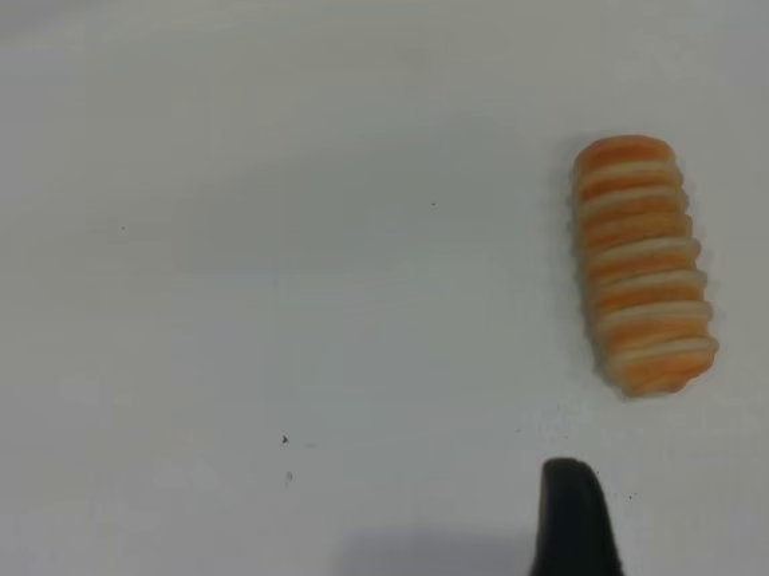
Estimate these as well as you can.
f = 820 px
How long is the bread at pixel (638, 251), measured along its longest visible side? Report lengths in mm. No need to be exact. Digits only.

143

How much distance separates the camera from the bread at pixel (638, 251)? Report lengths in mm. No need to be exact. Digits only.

438

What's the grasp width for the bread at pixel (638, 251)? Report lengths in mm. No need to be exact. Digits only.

62

